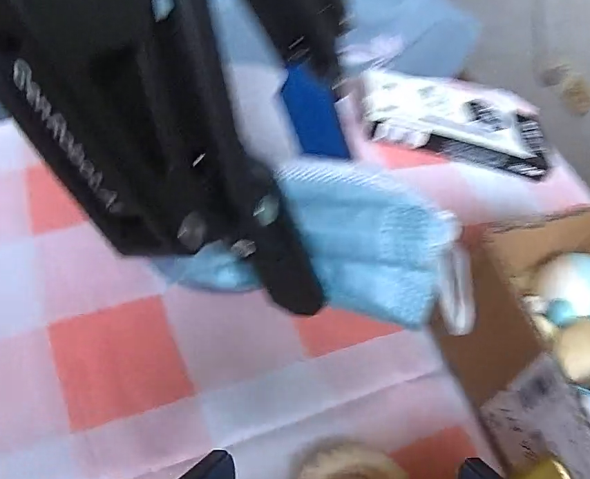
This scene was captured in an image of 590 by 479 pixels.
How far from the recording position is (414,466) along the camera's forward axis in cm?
21.2

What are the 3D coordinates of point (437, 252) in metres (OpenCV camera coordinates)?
(0.041, 0.003, 0.145)

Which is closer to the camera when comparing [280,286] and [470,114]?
[280,286]

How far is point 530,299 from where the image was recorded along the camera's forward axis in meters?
0.256

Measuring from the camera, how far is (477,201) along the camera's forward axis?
0.350 metres

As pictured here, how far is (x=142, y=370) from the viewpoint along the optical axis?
22.0cm

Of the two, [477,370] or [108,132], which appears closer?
[108,132]

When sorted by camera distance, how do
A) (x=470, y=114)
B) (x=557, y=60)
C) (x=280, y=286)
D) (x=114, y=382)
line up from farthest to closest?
(x=557, y=60)
(x=470, y=114)
(x=114, y=382)
(x=280, y=286)

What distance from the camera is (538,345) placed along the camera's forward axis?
186 millimetres

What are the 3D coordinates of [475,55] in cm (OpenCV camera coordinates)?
(52.2, -58.1, 143.1)

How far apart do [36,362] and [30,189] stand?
11.3cm

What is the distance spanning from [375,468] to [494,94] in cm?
40.2

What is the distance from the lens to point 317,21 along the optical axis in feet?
0.492

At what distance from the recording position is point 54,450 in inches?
7.38

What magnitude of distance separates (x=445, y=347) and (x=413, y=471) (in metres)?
0.066

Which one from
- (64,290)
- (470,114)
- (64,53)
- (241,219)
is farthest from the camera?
(470,114)

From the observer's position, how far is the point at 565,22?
3.693 ft

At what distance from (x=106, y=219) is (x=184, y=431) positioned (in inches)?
5.52

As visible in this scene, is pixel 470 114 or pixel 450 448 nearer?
pixel 450 448

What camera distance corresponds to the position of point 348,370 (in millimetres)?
241

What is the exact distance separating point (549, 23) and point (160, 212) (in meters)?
1.407

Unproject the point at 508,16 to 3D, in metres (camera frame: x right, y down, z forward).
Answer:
(0.573, -0.665, 1.286)

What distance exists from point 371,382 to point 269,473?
0.225 ft
